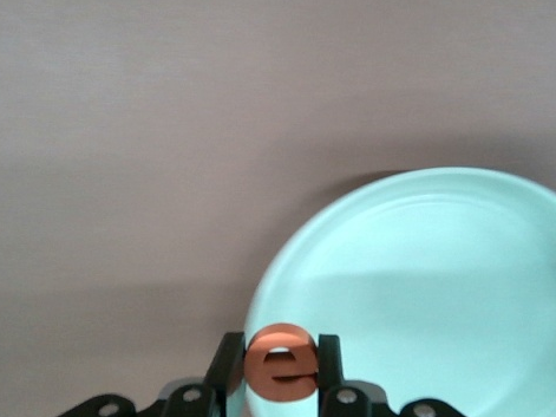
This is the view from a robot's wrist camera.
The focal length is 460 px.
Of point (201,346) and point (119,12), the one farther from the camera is point (201,346).
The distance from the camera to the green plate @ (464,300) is 10in.
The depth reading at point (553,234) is 9in.
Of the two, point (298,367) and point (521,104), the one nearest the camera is point (298,367).
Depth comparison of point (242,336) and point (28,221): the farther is point (28,221).
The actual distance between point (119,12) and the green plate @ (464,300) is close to 9in.
